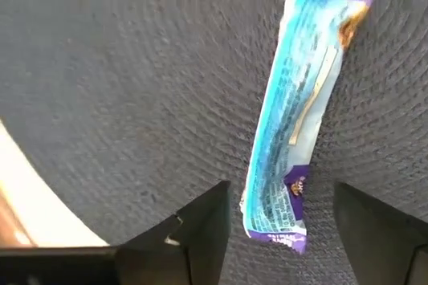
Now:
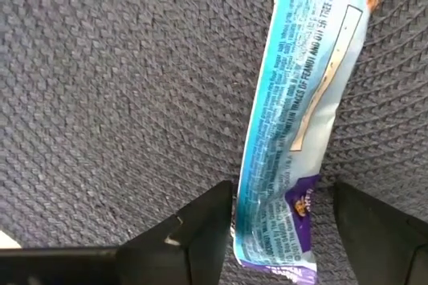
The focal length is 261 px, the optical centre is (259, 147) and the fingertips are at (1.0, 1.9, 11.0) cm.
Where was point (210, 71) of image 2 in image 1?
[231, 92]
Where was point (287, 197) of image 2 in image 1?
[285, 181]
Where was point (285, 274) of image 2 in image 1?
[282, 241]
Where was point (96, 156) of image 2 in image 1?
[144, 155]
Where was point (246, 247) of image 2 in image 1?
[254, 217]
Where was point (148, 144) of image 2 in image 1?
[183, 145]
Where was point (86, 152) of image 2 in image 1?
[136, 152]
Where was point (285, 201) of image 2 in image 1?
[284, 183]
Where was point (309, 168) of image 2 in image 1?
[302, 158]
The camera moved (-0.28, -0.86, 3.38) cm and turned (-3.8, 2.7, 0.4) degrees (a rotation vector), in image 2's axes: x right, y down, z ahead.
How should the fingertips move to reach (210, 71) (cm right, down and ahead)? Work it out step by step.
Match in image 1: (231, 92)
Lens distortion: small
With the camera's turn undone = (231, 92) rotated by (3.8, -2.7, -0.4) degrees = (217, 73)
Parallax in x = 217 − 210 = 7 px, too small to triangulate
Depth ≈ 9.9 cm
Right of the camera = (x − centre x) × depth / focal length = (210 − 259) × 9.9 / 261 = -1.9 cm
Down from the camera = (y − centre y) × depth / focal length = (71 − 147) × 9.9 / 261 = -2.9 cm
Offset = (right, down, depth) − fingertips = (-1.9, -2.9, 9.9) − (1.0, 1.9, 11.0) = (-2.9, -4.8, -1.1) cm
Between the fingers? no
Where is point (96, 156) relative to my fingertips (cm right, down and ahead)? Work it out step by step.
Match in image 1: (144, 155)
Lens distortion: small
With the camera's turn undone = (144, 155) rotated by (3.8, -2.7, -0.4) degrees = (129, 139)
Parallax in x = 129 − 96 = 33 px
Pixels from centre = 129 − 259 = -130 px
Depth = (focal length × move right − pixels from centre × move ahead) / parallax = (261 × (-0.28) − (-130) × 3.38) / 33 = (-73.08 − (-439.4)) / 33 = 366.32 / 33 = 11.1 cm
Right of the camera = (x − centre x) × depth / focal length = (96 − 259) × 11.1 / 261 = -6.9 cm
Down from the camera = (y − centre y) × depth / focal length = (156 − 147) × 11.1 / 261 = 0.4 cm
Offset = (right, down, depth) − fingertips = (-6.9, 0.4, 11.1) − (1.0, 1.9, 11.0) = (-7.9, -1.5, 0.1) cm
Between the fingers? no
